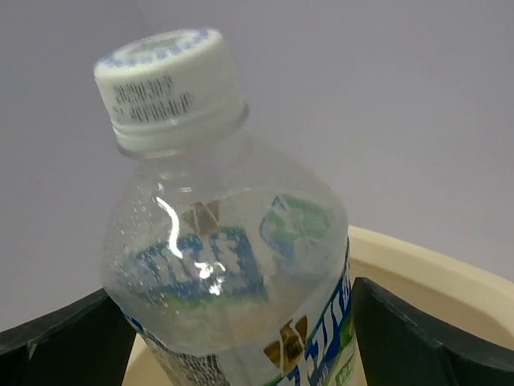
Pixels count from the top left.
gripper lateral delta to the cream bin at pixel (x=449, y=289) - 9 centimetres right
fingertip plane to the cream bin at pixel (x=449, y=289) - 1 centimetre
